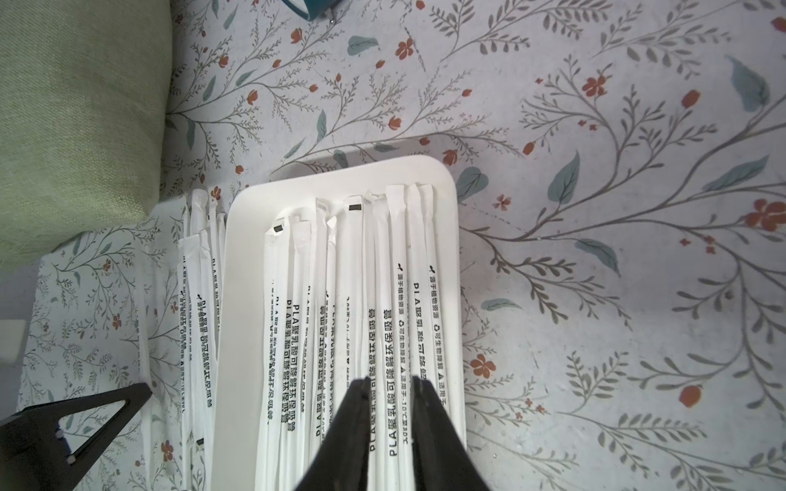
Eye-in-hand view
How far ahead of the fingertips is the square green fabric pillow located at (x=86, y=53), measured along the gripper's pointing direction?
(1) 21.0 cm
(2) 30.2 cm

1

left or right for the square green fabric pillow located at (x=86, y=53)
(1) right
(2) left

2

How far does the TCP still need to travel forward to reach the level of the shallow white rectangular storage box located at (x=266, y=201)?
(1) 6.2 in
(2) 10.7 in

1

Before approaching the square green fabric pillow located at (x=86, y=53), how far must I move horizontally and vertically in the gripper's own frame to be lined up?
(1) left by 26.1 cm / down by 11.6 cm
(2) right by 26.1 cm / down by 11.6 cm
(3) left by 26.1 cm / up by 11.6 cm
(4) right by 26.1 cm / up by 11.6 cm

3

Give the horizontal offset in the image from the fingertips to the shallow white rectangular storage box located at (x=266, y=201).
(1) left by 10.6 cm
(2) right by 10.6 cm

1

